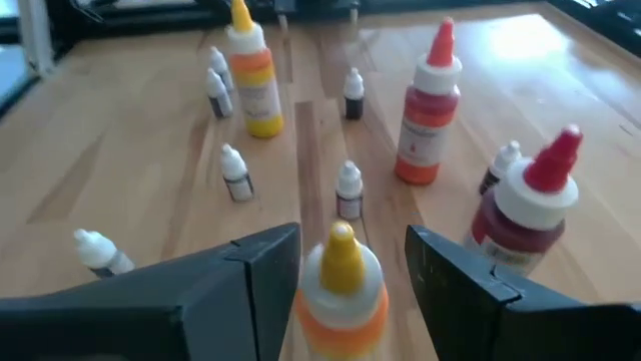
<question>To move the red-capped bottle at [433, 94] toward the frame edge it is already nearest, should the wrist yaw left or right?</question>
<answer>left</answer>
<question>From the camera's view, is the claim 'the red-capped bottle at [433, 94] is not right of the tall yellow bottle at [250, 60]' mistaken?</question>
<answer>yes</answer>
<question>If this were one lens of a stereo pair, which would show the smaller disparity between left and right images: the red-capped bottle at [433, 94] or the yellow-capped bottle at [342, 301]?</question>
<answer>the red-capped bottle</answer>
